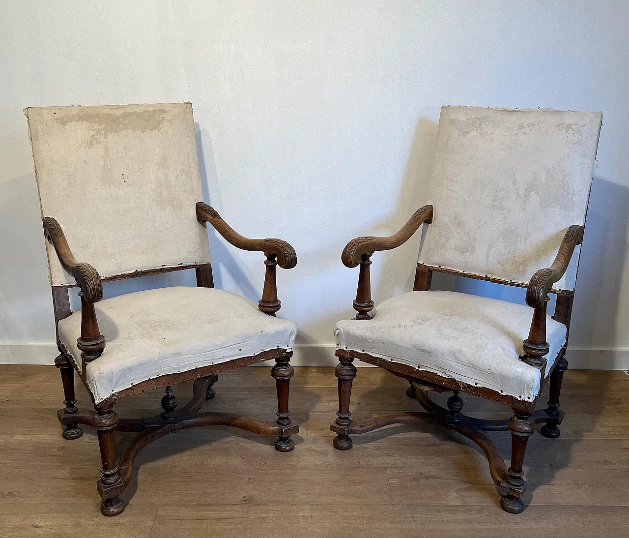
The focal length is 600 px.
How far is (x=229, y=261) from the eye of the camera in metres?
2.54

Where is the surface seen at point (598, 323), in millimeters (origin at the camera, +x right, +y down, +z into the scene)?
(1240, 239, 2596)

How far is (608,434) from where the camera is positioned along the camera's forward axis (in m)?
2.13

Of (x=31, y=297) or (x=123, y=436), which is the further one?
(x=31, y=297)

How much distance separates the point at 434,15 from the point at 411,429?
154cm

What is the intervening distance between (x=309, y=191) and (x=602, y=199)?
1.20 metres

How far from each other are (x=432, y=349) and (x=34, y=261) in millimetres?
1754

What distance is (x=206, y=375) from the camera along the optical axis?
1780mm

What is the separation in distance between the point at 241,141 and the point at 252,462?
123 cm

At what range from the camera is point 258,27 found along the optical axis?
7.45 ft

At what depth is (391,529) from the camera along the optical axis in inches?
65.3

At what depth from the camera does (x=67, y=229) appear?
196cm

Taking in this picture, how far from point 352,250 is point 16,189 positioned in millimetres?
1488

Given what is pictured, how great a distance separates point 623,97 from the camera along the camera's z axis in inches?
91.6

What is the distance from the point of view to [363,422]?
2074 mm

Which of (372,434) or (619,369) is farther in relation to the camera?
(619,369)

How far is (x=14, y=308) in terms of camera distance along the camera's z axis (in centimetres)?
260

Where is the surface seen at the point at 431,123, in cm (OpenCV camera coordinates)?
(46, -58, 237)

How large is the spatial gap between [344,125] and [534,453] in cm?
140

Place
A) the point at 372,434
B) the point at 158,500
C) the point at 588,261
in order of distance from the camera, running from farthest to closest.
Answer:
the point at 588,261 → the point at 372,434 → the point at 158,500

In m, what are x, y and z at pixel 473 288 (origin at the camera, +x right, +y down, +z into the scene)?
(0.67, 0.08, 2.51)

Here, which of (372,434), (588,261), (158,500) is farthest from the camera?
(588,261)

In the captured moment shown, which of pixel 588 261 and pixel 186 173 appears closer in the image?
pixel 186 173
